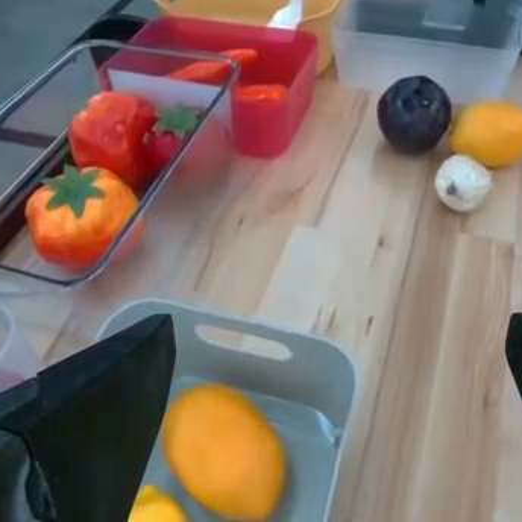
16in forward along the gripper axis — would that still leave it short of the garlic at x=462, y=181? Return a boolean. False
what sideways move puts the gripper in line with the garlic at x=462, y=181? Right 12.1cm.
